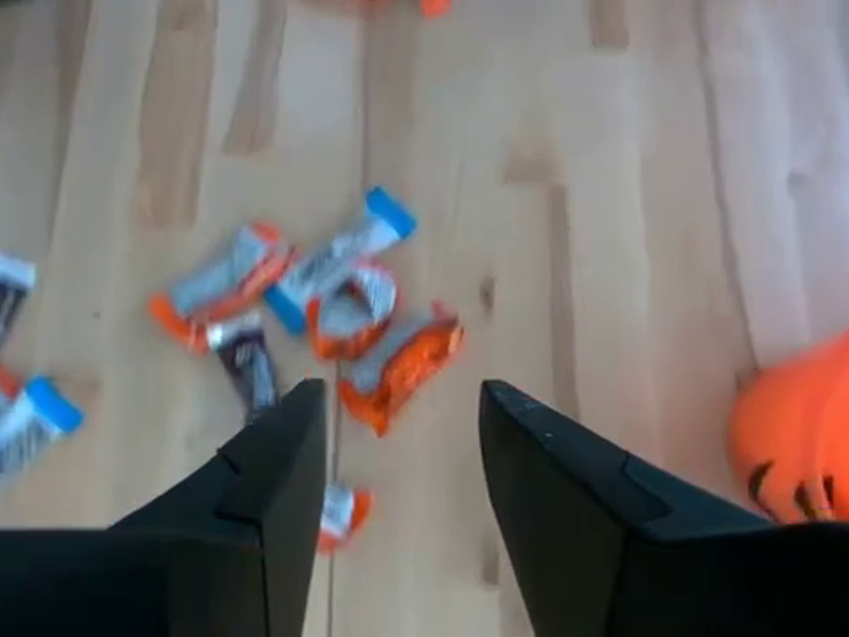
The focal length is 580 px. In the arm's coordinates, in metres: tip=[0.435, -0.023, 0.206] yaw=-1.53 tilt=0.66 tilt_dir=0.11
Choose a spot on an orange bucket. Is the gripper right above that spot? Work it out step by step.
Orange bucket: at (844, 416)
Spot straight below the gripper: (405, 464)
Offset right in the image ≈ 0.162 m
Offset up in the image ≈ 0.011 m
Image right, in the arm's axes = (cos(yaw), sin(yaw)) = (cos(-1.53), sin(-1.53)) = (0.041, -0.999)
Image up, in the arm's axes = (-sin(yaw), cos(yaw)) = (0.999, 0.041)
Move = offset right * image right + offset up * image up = 0.162 * (0.041, -0.999) + 0.011 * (0.999, 0.041) = (0.018, -0.161) m
New position = tip + move = (0.435, -0.023) + (0.018, -0.161) = (0.453, -0.184) m
Distance to move = sqrt(0.018^2 + (-0.161)^2) = 0.162 m
Lined up (within 0.02 m)? 0.162 >= 0.02, so no
